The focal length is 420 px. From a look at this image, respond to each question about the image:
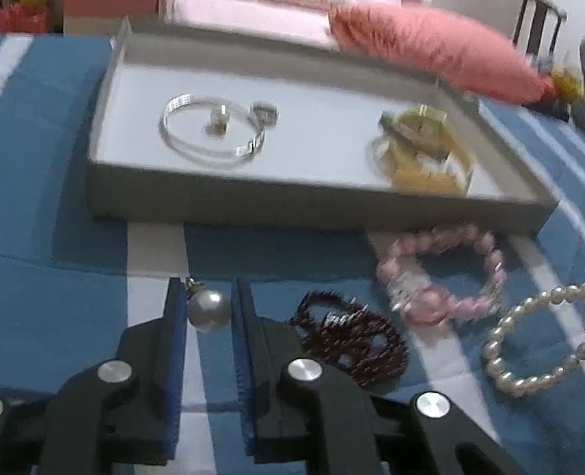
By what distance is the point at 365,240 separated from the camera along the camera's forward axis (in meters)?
0.24

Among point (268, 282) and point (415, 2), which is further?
point (415, 2)

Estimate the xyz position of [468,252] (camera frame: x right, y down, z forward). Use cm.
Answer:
(11.7, 1.2, 26.1)

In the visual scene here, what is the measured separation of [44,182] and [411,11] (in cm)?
141.1

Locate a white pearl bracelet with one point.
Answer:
(539, 343)

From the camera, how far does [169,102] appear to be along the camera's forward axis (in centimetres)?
27.7

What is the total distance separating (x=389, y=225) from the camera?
24.1 centimetres

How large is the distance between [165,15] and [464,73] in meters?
1.17

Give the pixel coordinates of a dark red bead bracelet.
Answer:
(353, 343)

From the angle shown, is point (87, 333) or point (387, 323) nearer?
point (87, 333)

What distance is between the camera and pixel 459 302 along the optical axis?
8.46 inches

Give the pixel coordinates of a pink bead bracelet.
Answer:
(443, 277)

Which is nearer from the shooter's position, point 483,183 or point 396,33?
point 483,183

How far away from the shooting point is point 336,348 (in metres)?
0.18

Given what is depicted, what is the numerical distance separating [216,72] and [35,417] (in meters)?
0.33

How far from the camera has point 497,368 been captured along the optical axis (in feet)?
0.64

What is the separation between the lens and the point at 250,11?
1454 mm

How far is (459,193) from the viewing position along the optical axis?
10.30 inches

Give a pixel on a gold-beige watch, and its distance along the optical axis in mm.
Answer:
(422, 147), 285 mm

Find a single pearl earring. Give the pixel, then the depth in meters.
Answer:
(208, 307), 0.117 meters

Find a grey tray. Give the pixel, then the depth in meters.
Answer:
(279, 203), 0.208 meters

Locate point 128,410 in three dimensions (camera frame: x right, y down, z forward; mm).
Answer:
(-28, 32, 68)

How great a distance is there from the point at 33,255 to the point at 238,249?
0.10m
